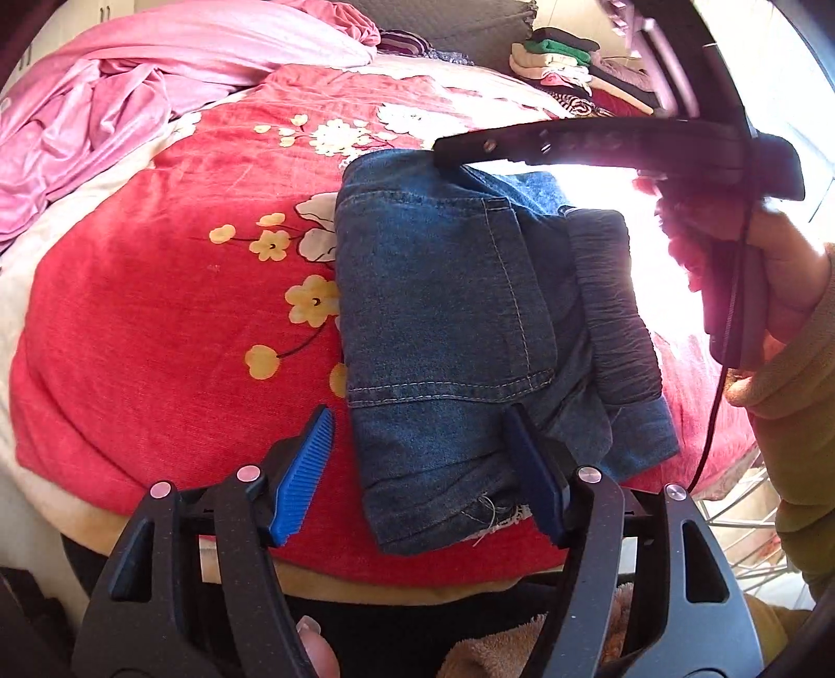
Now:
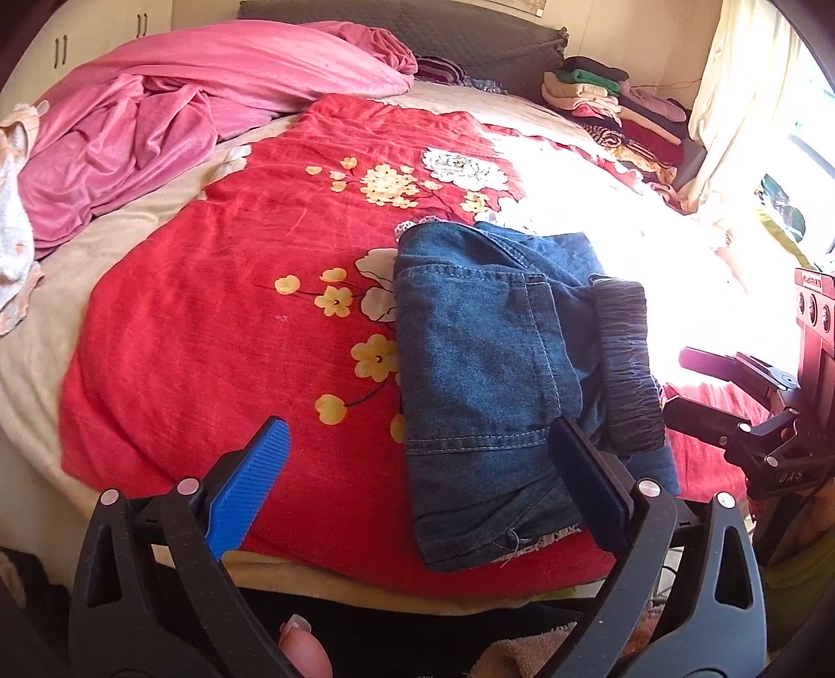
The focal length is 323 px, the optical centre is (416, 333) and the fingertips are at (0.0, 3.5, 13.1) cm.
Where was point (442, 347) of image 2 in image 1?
[388, 276]
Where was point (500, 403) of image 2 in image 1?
[459, 345]
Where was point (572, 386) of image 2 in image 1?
[542, 327]
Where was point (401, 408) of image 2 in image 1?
[341, 355]
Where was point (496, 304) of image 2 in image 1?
[452, 232]
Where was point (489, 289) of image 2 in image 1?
[443, 216]
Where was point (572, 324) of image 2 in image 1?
[542, 254]
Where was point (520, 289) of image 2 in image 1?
[479, 216]
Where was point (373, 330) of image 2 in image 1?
[310, 271]
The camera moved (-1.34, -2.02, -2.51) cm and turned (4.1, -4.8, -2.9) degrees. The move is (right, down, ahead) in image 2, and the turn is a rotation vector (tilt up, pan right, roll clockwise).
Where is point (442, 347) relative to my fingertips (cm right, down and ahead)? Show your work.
In image 1: (388, 276)
Lens distortion: small
Without the rotation = (388, 276) rotated by (-4.1, 4.8, 2.9) degrees = (418, 299)
Disparity in y = 299 - 347 = -48 px
Pixels from centre = 299 - 333 = -34 px
Depth = (focal length × move down - pixels from centre × move ahead) / disparity = (323 × (-2.02) - (-34) × (-2.51)) / (-48) = (-652.46 - 85.34) / (-48) = -737.8 / (-48) = 15.4 cm
Right of the camera = (x - centre x) × depth / focal length = (442 - 416) × 15.4 / 323 = 1.2 cm
Down from the camera = (y - centre y) × depth / focal length = (347 - 333) × 15.4 / 323 = 0.7 cm
Offset = (right, down, depth) - fingertips = (1.2, 0.7, 15.4) - (0.0, 3.5, 13.1) = (1.2, -2.8, 2.3) cm
Would closing now pinch that exact spot? no
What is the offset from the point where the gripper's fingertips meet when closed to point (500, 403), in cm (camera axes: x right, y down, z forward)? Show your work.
In image 1: (459, 345)
Lens distortion: too large to triangulate
Depth ≈ 13.9 cm
Right of the camera ≈ 3.8 cm
Down from the camera ≈ 3.2 cm
Offset = (right, down, depth) - fingertips = (3.8, 3.2, 13.9) - (0.0, 3.5, 13.1) = (3.8, -0.3, 0.8) cm
Would closing now pinch that exact spot? maybe
